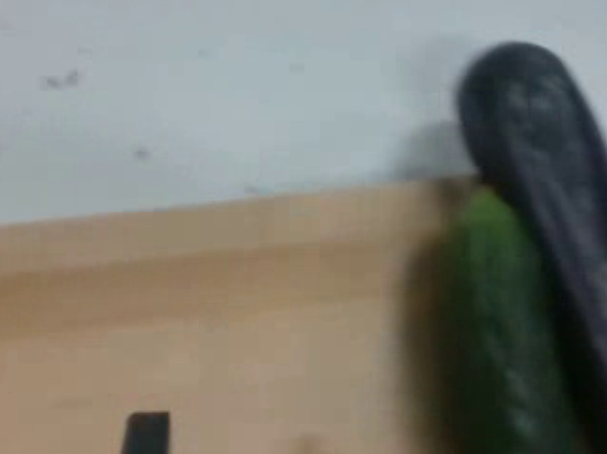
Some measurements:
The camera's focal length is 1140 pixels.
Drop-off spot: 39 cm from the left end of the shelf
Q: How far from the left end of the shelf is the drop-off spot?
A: The drop-off spot is 39 cm from the left end of the shelf.
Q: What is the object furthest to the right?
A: A long, dark eggplant
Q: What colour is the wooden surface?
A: Light brown
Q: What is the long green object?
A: A cucumber
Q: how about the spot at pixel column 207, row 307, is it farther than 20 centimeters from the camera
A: Yep.
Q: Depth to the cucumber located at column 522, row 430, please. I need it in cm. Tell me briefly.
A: The cucumber located at column 522, row 430 sits about 36.7 centimeters away.
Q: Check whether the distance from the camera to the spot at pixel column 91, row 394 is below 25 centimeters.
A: Nope.
